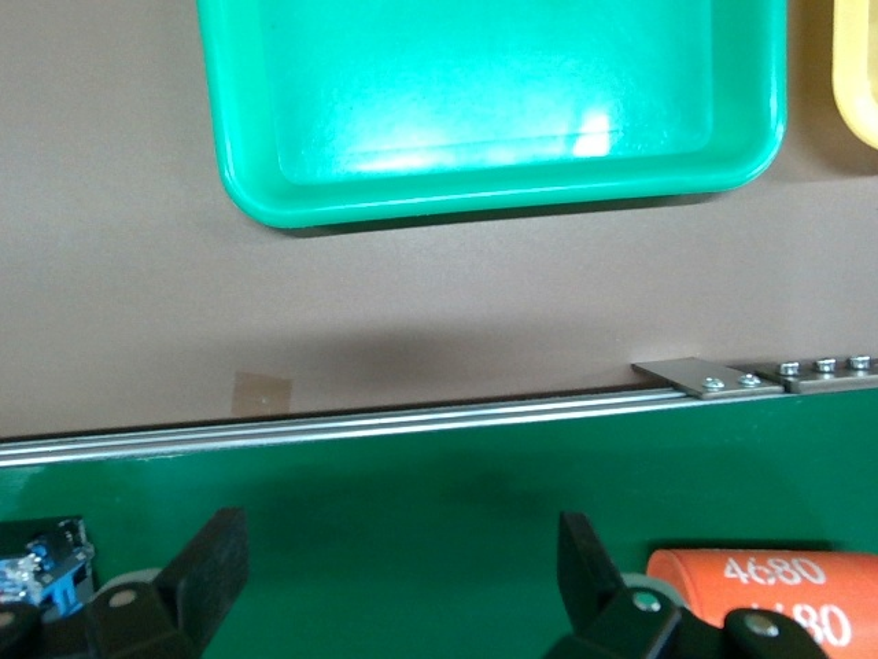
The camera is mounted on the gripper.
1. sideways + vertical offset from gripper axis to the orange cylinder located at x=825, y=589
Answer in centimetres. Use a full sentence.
Aligning the claw with the orange cylinder located at x=825, y=589 in the gripper frame takes 14.8 centimetres right and 3.5 centimetres down.
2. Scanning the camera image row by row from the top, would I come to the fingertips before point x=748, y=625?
Yes.
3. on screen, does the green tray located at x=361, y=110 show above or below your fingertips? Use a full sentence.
The green tray located at x=361, y=110 appears above the fingertips in the picture.
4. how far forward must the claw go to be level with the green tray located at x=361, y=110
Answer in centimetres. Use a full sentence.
Moving straight along its axis, the tool tip reaches the level of the green tray located at x=361, y=110 after 10.9 centimetres.
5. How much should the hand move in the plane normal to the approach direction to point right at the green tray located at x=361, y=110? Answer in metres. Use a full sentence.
To line the gripper up with the green tray located at x=361, y=110 in its own frame, it should move 0.027 metres left and 0.154 metres up.
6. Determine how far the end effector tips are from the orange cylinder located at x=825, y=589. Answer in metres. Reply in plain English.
Straight-line range from the fingertips to the orange cylinder located at x=825, y=589: 0.153 metres.
